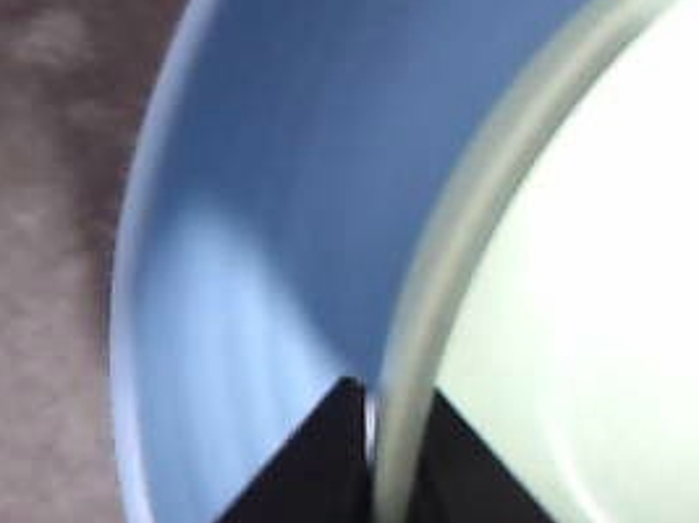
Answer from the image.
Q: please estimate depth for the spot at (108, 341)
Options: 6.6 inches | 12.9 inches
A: 6.6 inches
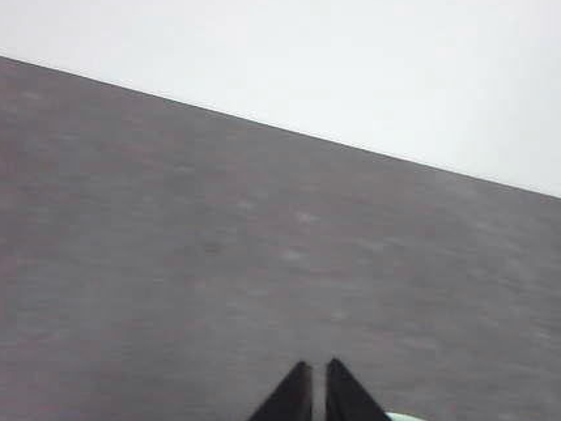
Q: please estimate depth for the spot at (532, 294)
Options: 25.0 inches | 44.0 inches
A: 25.0 inches
